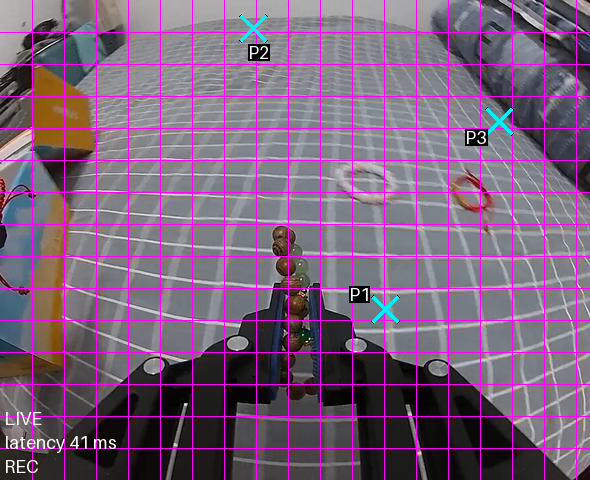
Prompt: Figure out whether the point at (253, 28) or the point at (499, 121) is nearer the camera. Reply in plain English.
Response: The point at (499, 121) is nearer the lens.

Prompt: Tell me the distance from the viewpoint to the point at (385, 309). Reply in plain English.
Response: The depth is 221 mm.

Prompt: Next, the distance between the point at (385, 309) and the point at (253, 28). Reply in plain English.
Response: Estimated: 1023 mm.

